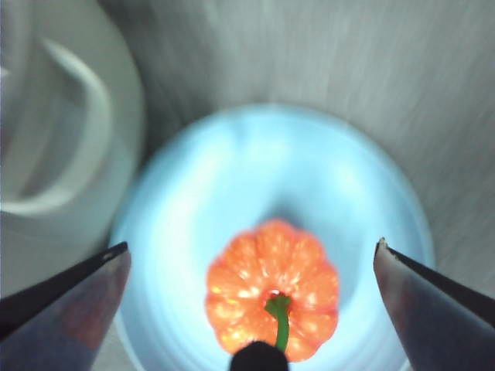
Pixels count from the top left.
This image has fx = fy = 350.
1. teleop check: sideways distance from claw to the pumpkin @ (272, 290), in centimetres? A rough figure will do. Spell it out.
One centimetre to the right
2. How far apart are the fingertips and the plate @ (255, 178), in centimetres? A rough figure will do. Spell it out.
Thirteen centimetres
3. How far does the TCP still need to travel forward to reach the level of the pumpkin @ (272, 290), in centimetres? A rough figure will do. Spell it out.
Four centimetres
